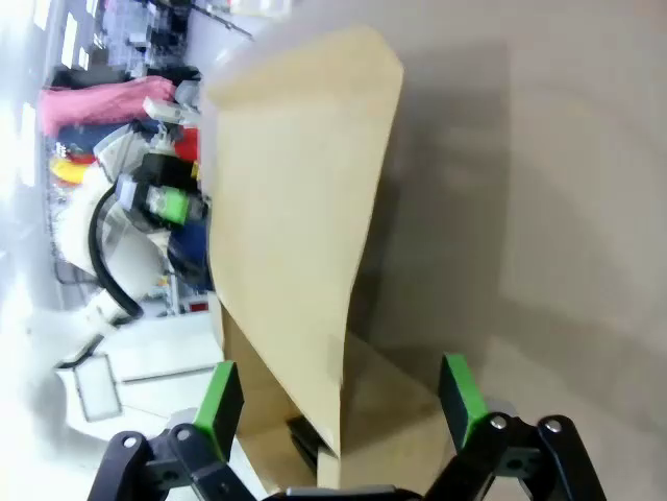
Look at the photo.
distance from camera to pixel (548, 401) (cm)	15.6
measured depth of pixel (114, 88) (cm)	147.0
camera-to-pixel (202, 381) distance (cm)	108.7
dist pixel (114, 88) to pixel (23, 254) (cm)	359.4
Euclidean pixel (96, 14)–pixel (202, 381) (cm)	708.3
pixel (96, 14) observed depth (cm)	474.6
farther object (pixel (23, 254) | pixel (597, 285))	pixel (23, 254)
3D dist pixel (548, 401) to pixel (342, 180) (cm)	14.6
